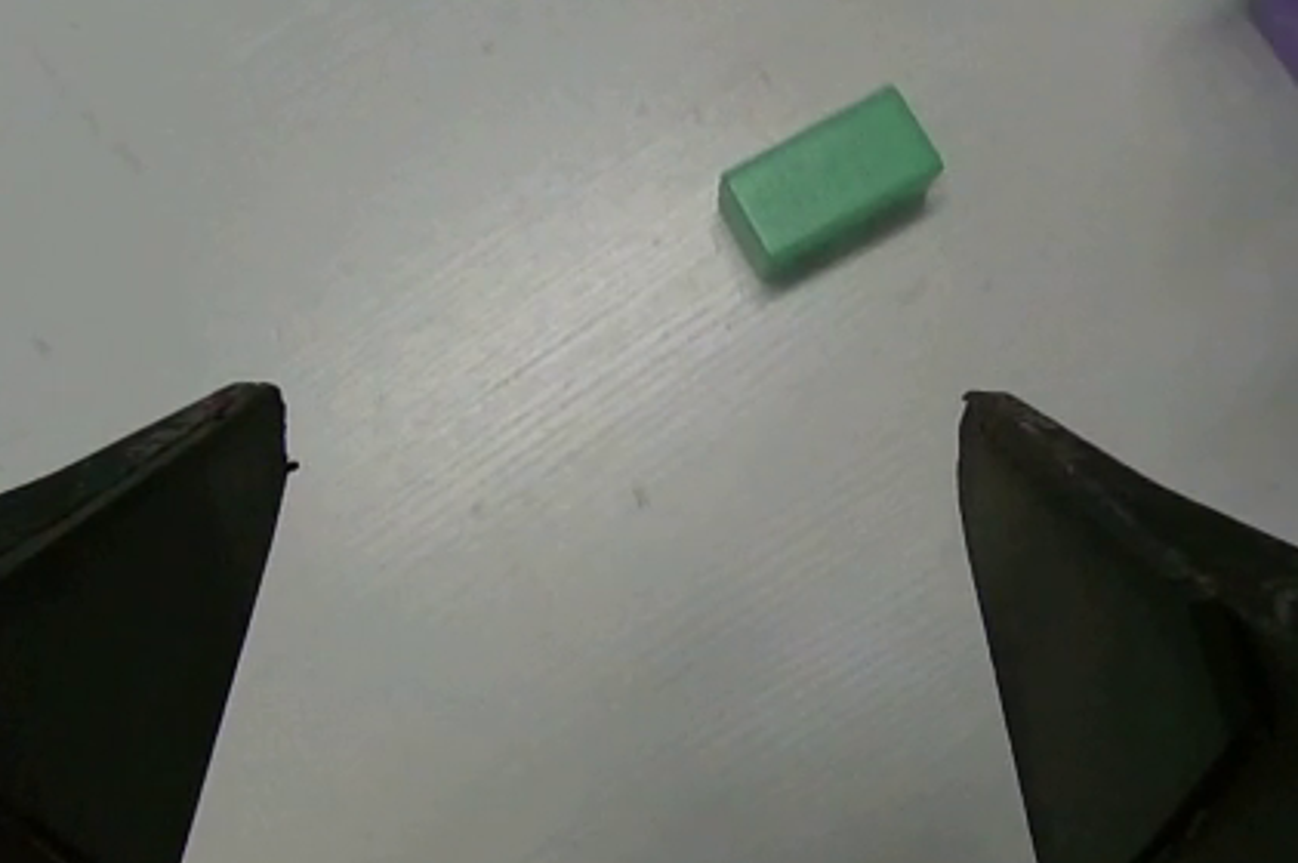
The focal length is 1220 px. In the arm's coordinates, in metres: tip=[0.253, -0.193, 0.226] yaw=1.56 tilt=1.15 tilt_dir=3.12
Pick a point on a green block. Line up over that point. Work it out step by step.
Green block: pixel (849, 174)
Going straight down, the gripper lands at: (629, 525)
Error right in the image ≈ 0.063 m
Error up in the image ≈ 0.098 m
Image right, in the arm's axes = (cos(yaw), sin(yaw)) = (cos(1.56), sin(1.56)) = (0.011, 1.000)
Image up, in the arm's axes = (-sin(yaw), cos(yaw)) = (-1.000, 0.011)
Move = error right × image right + error up × image up = 0.063 × (0.011, 1.000) + 0.098 × (-1.000, 0.011) = (-0.097, 0.064) m
Goal = tip + move = (0.253, -0.193) + (-0.097, 0.064) = (0.156, -0.129) m
Distance to move = √((-0.097)² + 0.064²) = 0.116 m
Lined up before the move (within 0.02 m)? 0.116 ≥ 0.02, so no
